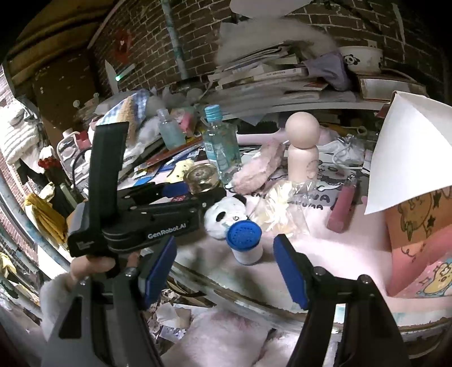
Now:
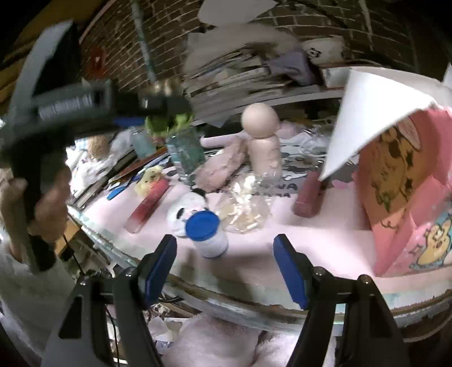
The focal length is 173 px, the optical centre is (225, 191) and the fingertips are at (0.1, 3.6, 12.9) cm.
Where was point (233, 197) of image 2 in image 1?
[270, 204]
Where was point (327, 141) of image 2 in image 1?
[359, 155]
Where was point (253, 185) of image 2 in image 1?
[290, 194]
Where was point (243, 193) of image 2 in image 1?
[281, 202]
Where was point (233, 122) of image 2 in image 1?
[268, 121]
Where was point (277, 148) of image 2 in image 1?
[316, 160]
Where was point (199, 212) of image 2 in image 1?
[242, 220]
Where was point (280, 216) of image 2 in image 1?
[313, 228]
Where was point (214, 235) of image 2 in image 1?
[256, 246]
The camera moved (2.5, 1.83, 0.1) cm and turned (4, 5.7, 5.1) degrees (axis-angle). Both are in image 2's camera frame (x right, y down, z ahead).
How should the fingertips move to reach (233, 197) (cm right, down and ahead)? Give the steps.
Match in image 1: (270, 204)
Lens distortion: small
With the camera's turn undone = (270, 204) rotated by (-4, -5.7, -5.1) degrees = (254, 213)
Disparity in x = 254 - 233 = 21 px
Pixels from centre = 254 - 225 = 29 px
Depth = (focal length × move right - pixels from centre × move ahead) / disparity = (173 × 2.5 - 29 × 0.1) / 21 = (432.5 - 2.9) / 21 = 429.6 / 21 = 20.5 cm
Right of the camera = (x - centre x) × depth / focal length = (233 - 225) × 20.5 / 173 = 0.9 cm
Down from the camera = (y - centre y) × depth / focal length = (197 - 191) × 20.5 / 173 = 0.7 cm
Offset = (right, down, depth) - fingertips = (0.9, 0.7, 20.5) - (0.1, 3.6, 12.9) = (0.8, -2.9, 7.6) cm
Between the fingers? no
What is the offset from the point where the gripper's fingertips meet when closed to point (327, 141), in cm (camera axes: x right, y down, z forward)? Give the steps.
Match in image 1: (359, 155)
Lens distortion: too large to triangulate
Estimated depth ≈ 25.9 cm
Right of the camera ≈ 18.0 cm
Down from the camera ≈ -8.7 cm
Offset = (right, down, depth) - fingertips = (18.0, -8.7, 25.9) - (0.1, 3.6, 12.9) = (17.9, -12.3, 13.0) cm
Between the fingers? no
